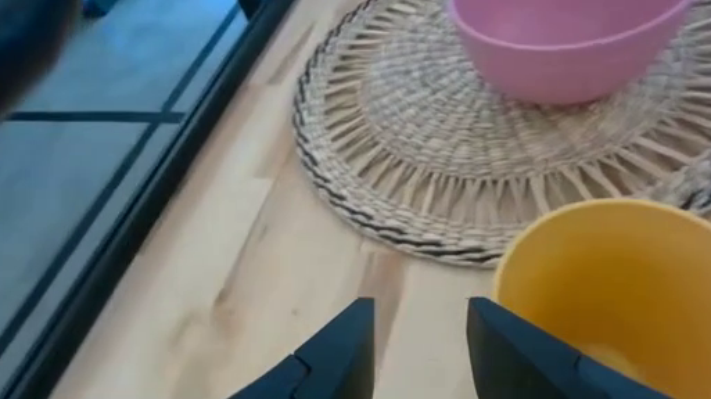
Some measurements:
Query: Should a rope on the cup at (624, 273) be pulled rightwards to centre it in the frame?
Result: no
Query: After mirroring the image top-to-bottom, on which side of the gripper, right or left, would the cup at (624, 273) sit?
Result: right
